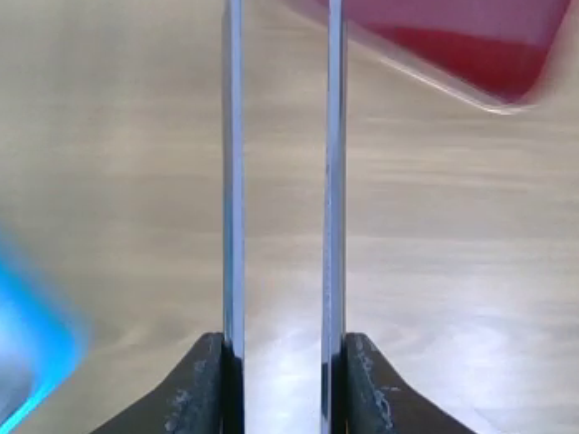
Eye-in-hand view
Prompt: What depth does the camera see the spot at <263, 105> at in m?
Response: 0.371 m

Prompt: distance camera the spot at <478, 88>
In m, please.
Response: 0.375 m

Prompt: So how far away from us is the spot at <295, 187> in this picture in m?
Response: 0.372 m

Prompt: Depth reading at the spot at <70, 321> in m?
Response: 0.364 m

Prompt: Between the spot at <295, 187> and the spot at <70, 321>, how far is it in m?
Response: 0.148 m

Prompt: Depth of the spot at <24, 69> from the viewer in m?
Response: 0.364 m

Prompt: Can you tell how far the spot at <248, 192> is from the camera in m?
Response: 0.370 m

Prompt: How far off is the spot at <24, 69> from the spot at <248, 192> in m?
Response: 0.140 m

